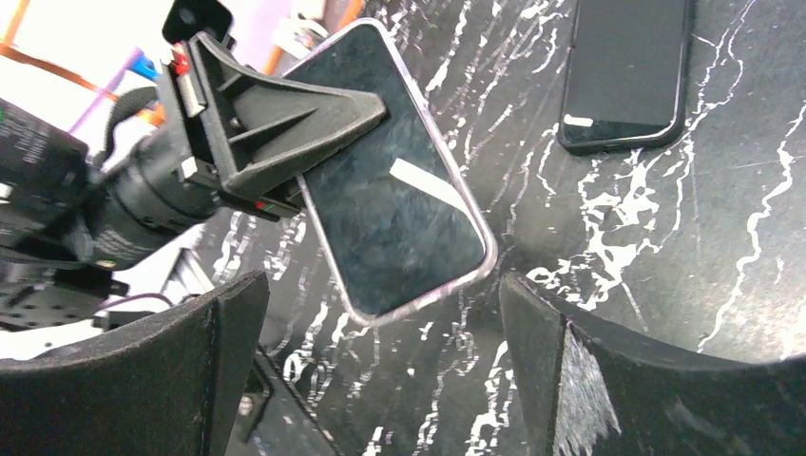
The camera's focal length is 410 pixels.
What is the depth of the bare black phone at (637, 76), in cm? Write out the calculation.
True span ≈ 7.7 cm
Edge pixels: (567, 71), (685, 81)
Span in the image = √((685 − 567)² + (81 − 71)²) = 118 px
Distance from the camera = focal length × true span / span in the image = 410 × 7.7 / 118 = 26.8 cm
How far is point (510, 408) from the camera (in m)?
0.27
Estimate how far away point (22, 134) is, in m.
0.20
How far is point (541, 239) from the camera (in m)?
0.29
